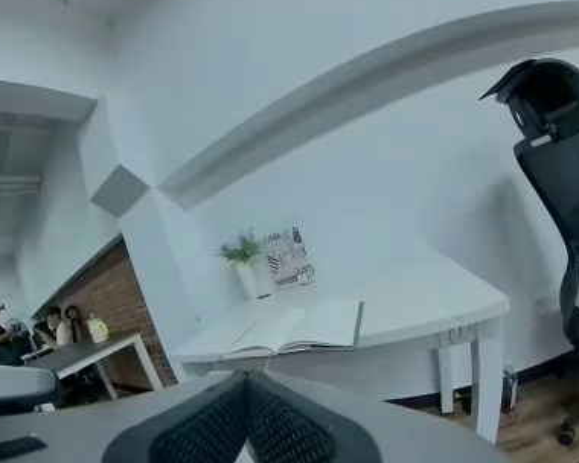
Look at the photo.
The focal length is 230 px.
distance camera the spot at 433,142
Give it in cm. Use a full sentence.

Along the camera's viewing axis, the spot at 433,142 is 82.0cm out.

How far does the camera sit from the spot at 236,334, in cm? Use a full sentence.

In camera coordinates, the spot at 236,334 has a depth of 59.6cm.

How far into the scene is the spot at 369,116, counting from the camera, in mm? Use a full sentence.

From the lens, the spot at 369,116 is about 888mm away.

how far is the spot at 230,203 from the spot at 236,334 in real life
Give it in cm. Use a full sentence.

The distance separating the spot at 236,334 and the spot at 230,203 is roughly 69.6cm.

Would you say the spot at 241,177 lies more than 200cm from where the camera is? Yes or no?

no

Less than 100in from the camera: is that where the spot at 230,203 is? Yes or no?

yes

